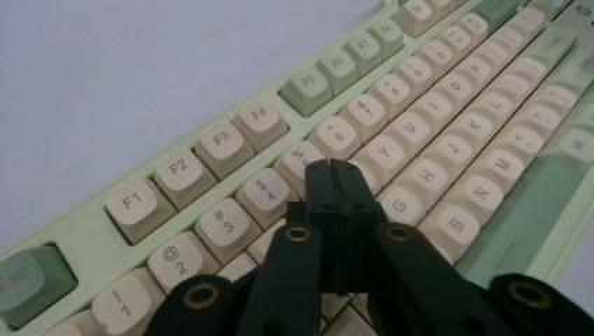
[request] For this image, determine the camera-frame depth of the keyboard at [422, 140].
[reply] The keyboard at [422, 140] sits about 13.1 cm away.
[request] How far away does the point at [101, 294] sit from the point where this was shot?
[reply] Roughly 9.1 cm from the viewpoint.
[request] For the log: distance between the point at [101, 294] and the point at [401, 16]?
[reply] Around 18.7 cm.
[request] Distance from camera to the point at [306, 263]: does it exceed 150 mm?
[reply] No
